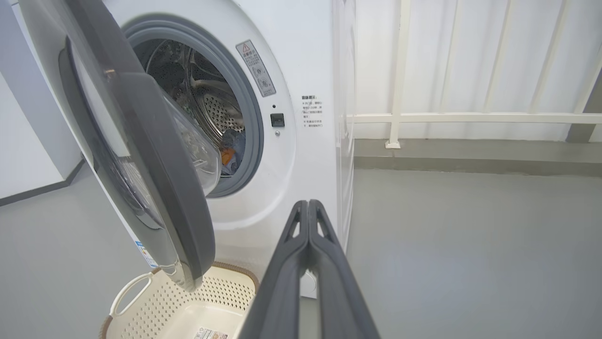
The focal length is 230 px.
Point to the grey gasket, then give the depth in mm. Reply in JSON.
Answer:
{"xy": [257, 141], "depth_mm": 402}

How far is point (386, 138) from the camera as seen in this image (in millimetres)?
1194

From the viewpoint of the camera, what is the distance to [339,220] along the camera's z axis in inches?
17.51

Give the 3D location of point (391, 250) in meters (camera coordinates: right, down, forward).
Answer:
(0.268, 0.244, 0.684)

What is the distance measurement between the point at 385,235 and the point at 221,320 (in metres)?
0.529

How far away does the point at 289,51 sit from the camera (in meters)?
0.312

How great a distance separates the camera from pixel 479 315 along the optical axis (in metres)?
0.487

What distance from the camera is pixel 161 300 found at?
1.753 feet

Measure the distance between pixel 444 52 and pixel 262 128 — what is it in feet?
3.262

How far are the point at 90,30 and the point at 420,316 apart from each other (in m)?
0.694

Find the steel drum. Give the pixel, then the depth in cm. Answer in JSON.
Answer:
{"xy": [212, 108], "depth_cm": 71.2}

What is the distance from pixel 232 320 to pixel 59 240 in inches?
35.33

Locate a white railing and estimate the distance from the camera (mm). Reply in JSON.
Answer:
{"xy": [470, 117], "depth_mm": 1023}

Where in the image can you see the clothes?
(233, 148)

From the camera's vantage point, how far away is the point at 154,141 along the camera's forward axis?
17.2cm

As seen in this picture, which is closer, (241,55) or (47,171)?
(241,55)

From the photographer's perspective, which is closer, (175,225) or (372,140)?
(175,225)

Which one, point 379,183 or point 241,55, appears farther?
point 379,183

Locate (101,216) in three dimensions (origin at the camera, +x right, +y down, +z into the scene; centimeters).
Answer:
(-90.9, 21.6, 100.5)

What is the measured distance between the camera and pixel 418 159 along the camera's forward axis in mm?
1046

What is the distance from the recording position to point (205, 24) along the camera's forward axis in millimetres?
334
